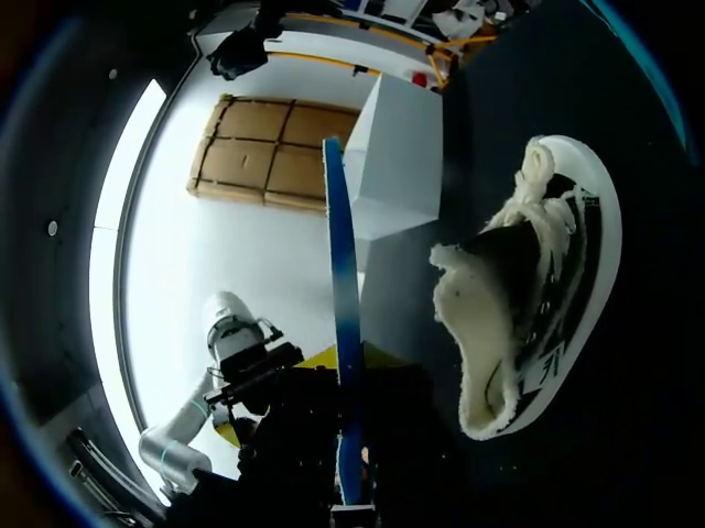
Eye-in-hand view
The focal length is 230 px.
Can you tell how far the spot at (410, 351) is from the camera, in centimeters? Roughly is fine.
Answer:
38
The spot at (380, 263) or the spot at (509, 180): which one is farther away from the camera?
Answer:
spot at (380, 263)
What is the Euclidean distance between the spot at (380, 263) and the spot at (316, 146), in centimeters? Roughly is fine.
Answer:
112
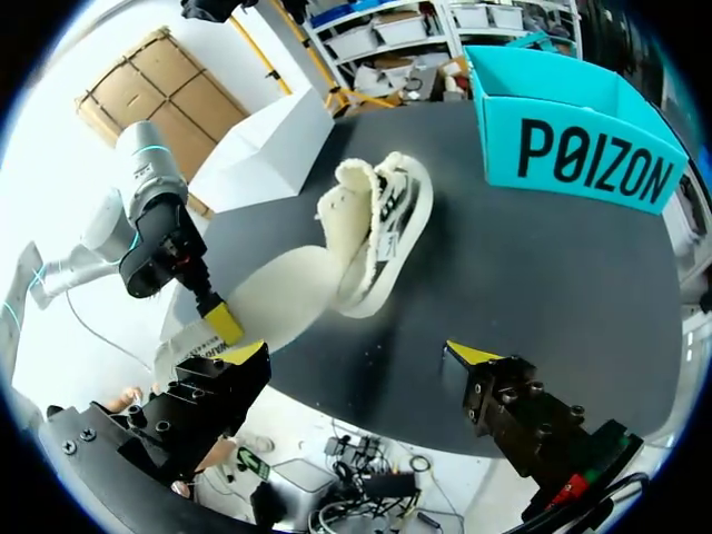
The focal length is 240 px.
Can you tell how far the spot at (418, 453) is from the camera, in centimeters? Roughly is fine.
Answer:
66
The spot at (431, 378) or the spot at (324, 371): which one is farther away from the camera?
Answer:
spot at (324, 371)
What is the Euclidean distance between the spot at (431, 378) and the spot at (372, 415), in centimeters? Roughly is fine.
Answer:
9
